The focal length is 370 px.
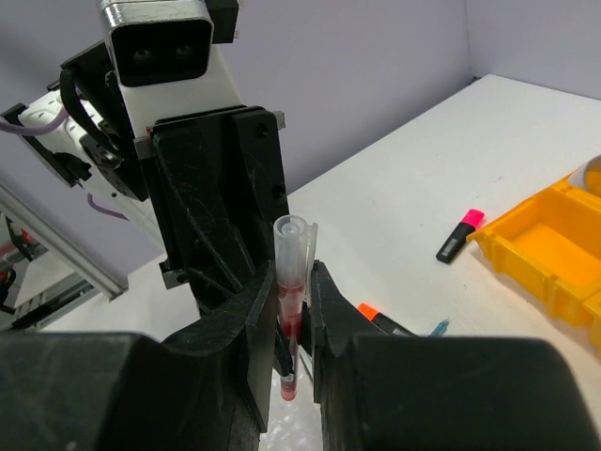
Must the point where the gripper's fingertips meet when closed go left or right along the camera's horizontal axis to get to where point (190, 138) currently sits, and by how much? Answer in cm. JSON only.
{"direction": "left", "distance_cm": 4.9}

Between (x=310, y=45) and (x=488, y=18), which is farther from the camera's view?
(x=488, y=18)

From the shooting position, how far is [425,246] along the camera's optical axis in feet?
1.937

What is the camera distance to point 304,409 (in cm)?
47.0

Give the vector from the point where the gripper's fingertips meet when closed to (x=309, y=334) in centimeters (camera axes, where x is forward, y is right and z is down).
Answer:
(1.9, 0.6, 3.2)

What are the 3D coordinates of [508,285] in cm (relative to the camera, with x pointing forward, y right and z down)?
(49.3, 26.9, 8.4)

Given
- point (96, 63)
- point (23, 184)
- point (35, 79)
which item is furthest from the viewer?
point (23, 184)

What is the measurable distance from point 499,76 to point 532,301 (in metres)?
0.621

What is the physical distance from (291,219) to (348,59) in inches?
29.76

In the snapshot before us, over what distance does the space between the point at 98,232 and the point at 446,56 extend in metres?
0.889

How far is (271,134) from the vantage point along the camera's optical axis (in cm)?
18.5

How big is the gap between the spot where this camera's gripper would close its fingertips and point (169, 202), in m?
0.079

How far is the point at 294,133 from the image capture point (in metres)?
0.821

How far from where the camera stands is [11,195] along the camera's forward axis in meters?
0.638

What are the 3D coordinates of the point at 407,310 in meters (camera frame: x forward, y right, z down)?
(0.523, 0.140, 0.124)

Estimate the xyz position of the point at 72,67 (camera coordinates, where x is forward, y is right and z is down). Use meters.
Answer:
(0.213, -0.138, -0.091)

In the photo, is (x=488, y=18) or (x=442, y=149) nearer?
(x=442, y=149)

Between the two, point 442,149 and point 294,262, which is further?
point 442,149

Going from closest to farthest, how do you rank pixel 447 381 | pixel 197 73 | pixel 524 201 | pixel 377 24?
1. pixel 447 381
2. pixel 197 73
3. pixel 524 201
4. pixel 377 24

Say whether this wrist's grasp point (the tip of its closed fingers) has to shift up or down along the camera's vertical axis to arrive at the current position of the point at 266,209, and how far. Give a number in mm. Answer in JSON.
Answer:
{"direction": "up", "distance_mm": 25}

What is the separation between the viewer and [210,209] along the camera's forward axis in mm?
171

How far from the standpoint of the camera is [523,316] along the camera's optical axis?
0.457 metres

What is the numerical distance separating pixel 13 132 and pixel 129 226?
0.386 m

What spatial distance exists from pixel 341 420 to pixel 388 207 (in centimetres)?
66.5

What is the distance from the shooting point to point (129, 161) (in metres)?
0.277

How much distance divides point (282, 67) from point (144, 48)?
2.079 feet

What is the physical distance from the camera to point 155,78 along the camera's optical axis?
169 millimetres
